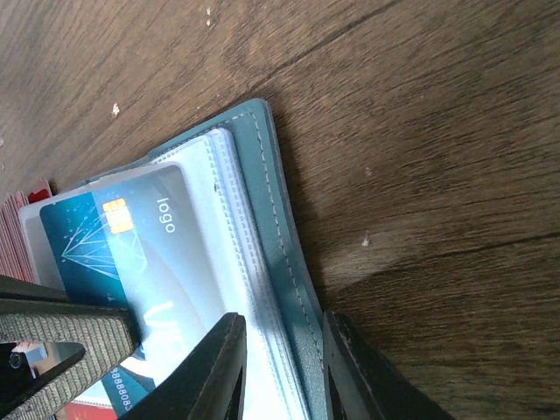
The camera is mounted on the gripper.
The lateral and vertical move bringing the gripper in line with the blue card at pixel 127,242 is 54 millimetres left and 12 millimetres up.
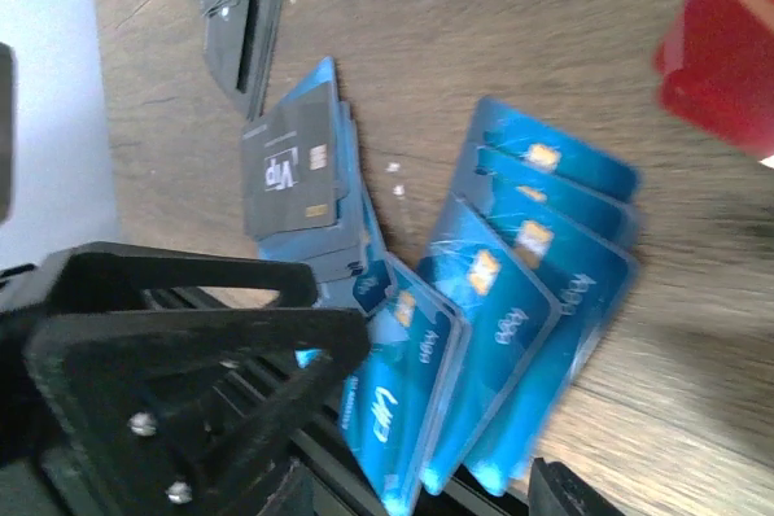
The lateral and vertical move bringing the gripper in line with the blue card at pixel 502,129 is 22 millimetres right and 58 millimetres up.
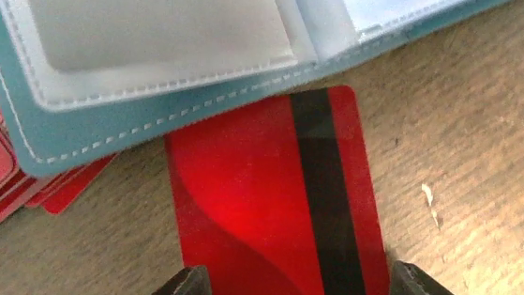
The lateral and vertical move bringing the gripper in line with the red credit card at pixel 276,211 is 6 millimetres left and 16 millimetres up.
